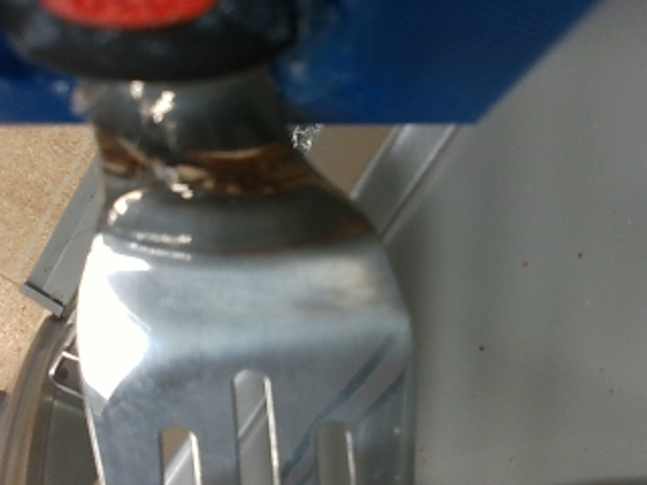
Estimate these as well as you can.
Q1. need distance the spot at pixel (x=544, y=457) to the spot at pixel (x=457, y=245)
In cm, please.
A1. around 5.5 cm

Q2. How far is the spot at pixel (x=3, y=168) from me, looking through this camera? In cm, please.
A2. around 33.6 cm

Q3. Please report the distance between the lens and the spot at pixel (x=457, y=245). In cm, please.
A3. around 11.4 cm

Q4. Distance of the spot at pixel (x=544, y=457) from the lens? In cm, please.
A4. around 13.4 cm

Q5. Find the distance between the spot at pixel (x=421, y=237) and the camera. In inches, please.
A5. around 4.4 in

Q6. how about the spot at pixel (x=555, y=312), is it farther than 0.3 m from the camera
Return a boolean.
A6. false

